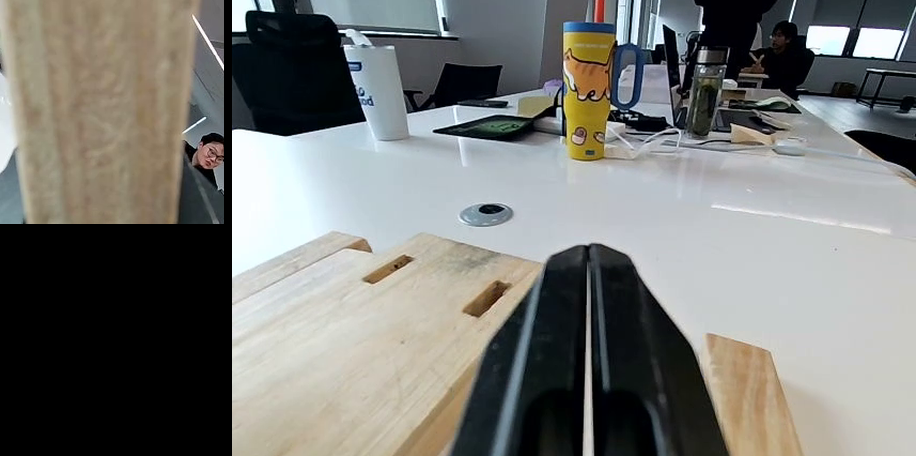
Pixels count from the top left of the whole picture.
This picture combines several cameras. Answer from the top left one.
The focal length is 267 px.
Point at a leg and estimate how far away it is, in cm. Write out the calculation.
Position in the image: (90, 107)
Endpoints: (13, 114), (187, 114)
Size in the image = 187 − 13 = 174 px
Physical size ≈ 3.2 cm
Distance from the camera = focal length × physical size ÷ size in the image = 267 × 3.2 ÷ 174 = 4.9 cm
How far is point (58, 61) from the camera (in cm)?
4.5
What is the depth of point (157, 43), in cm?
4.6
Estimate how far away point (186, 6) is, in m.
0.04
